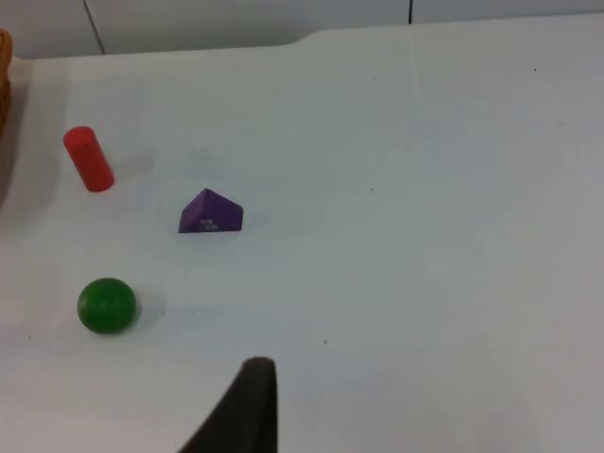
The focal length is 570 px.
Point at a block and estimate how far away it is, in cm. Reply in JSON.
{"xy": [210, 212], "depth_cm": 51.1}
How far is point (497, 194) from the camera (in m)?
0.532
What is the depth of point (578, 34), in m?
0.689
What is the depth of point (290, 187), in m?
0.561
